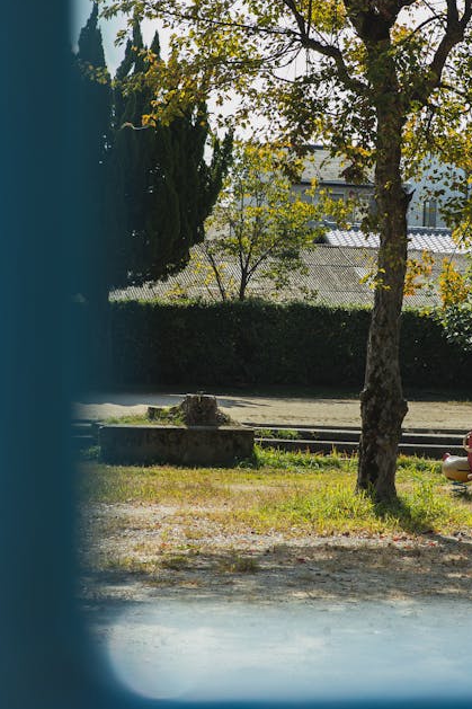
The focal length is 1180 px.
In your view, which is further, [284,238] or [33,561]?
[284,238]

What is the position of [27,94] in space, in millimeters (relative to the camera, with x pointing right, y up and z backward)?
(-106, 133, -604)

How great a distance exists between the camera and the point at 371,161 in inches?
410

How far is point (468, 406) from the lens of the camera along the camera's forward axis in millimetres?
27415

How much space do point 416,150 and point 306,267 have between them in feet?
83.6

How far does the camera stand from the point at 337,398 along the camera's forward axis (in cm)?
2809

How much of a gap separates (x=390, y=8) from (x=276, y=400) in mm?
16761

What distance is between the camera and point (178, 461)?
16511 millimetres

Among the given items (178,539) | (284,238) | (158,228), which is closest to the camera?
(178,539)

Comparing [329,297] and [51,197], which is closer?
[51,197]

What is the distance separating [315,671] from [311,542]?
8.72m

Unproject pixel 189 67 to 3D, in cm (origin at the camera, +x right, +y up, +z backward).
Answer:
(-43, 265, -1088)

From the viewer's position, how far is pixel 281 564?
667 centimetres

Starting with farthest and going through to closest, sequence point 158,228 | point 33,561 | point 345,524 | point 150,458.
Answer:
point 158,228 → point 150,458 → point 345,524 → point 33,561

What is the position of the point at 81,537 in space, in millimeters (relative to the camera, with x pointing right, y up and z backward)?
(-80, -95, -628)

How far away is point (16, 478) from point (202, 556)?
5.56 meters

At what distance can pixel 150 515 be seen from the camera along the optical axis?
1007cm

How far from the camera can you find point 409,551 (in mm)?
8963

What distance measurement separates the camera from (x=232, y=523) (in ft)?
33.6

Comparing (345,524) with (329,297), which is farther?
(329,297)

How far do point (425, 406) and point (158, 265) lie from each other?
22.8 ft

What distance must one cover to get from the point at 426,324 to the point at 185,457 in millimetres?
15528

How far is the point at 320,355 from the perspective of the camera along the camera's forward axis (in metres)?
30.8
